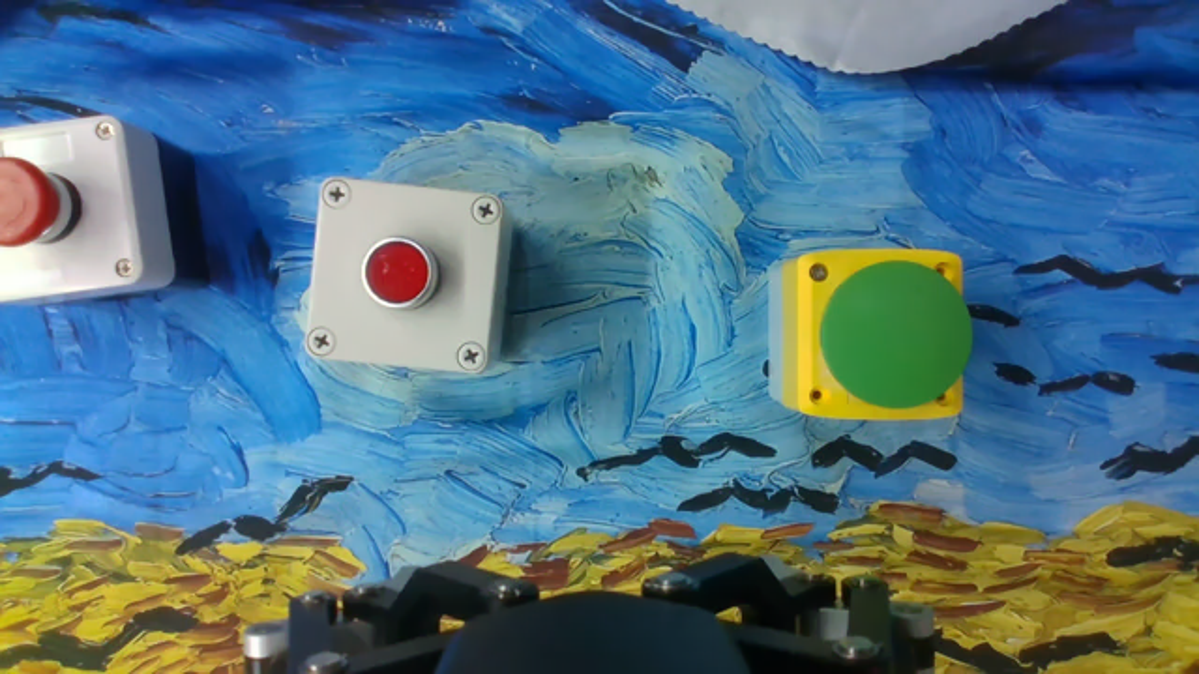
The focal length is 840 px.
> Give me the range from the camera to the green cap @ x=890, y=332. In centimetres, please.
34.2
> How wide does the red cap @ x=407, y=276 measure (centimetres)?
2.7
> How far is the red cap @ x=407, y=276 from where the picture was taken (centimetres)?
32.9
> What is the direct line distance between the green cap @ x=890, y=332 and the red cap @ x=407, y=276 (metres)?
0.194
